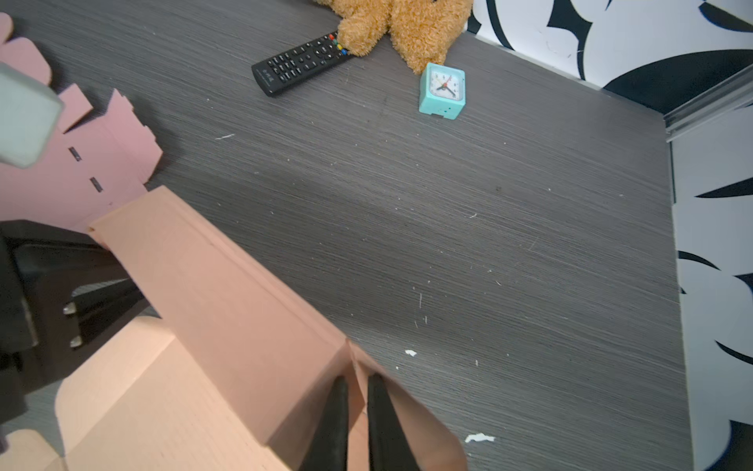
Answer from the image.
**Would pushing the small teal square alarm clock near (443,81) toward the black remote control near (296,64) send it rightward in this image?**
no

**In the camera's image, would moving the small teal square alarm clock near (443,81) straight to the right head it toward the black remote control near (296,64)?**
no

